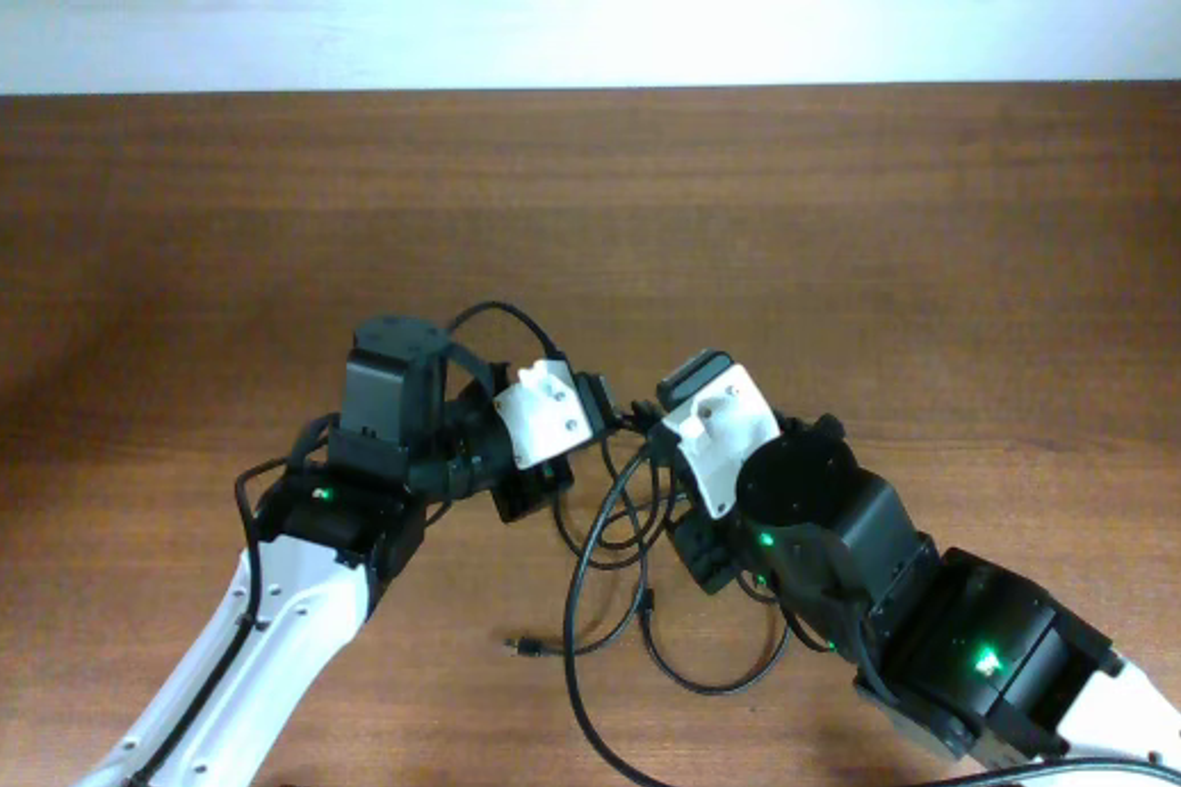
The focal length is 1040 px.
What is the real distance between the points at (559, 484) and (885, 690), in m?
0.276
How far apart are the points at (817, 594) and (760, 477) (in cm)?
6.3
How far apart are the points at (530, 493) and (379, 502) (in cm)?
13.3
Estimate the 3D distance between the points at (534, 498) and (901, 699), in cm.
29.4
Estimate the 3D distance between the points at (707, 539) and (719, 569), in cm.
2.6
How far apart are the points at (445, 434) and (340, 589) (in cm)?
15.1
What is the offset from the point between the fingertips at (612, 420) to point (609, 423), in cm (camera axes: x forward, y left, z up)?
-1.7, 0.2, -0.1
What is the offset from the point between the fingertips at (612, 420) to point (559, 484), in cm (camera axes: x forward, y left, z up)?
-8.5, 3.5, -4.1
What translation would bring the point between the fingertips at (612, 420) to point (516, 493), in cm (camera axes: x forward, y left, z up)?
-6.5, 6.6, -4.9
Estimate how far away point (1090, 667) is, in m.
0.448
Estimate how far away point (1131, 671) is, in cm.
44.8
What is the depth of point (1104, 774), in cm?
43.0
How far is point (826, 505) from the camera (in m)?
0.451
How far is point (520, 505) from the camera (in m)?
0.704
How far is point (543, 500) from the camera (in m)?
0.680
